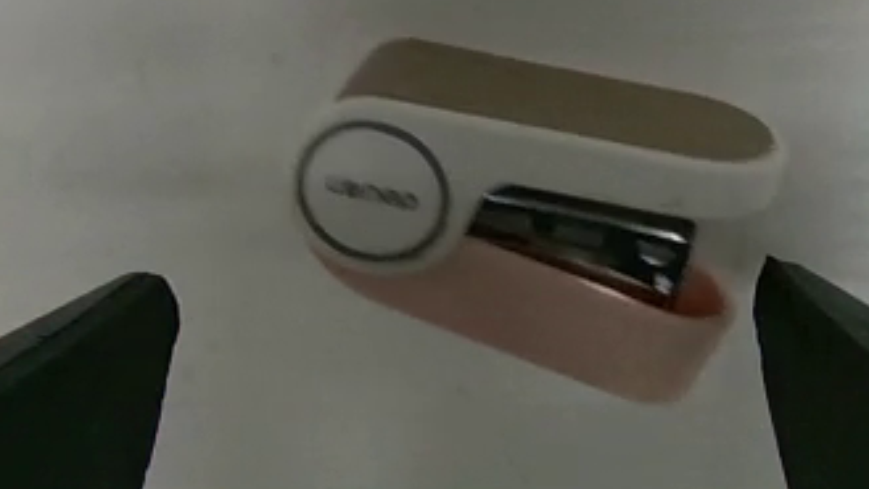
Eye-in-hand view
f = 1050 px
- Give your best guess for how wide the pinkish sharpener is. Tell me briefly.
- The pinkish sharpener has a width of 2.2 in.
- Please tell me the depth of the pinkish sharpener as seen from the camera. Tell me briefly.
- The depth of the pinkish sharpener is 5.6 in.
